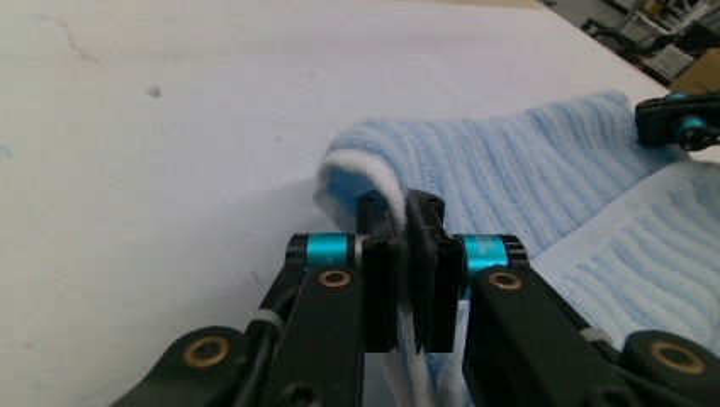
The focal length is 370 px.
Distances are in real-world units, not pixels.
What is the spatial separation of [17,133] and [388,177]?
0.438 ft

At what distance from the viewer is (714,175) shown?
224 mm

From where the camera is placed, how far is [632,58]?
113.60 inches

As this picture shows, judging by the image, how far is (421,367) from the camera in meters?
0.088

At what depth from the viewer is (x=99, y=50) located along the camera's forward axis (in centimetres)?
17.2

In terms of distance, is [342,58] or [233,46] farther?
[342,58]

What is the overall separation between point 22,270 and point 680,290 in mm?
265

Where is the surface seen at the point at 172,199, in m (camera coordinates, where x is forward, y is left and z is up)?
(0.134, 0.068, 0.002)

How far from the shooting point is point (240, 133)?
0.166 metres

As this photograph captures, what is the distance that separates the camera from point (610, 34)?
2.990 m

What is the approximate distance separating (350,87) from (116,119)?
12.2 cm

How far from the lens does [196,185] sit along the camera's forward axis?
14.0cm

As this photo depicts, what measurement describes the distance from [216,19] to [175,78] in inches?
2.66

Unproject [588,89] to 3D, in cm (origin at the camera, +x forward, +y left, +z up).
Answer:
(34.5, -21.5, 10.8)

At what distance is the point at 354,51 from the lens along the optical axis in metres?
0.248

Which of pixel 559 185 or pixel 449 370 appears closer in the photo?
pixel 449 370

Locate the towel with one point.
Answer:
[510,160]

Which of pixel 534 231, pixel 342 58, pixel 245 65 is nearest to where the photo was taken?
pixel 534 231
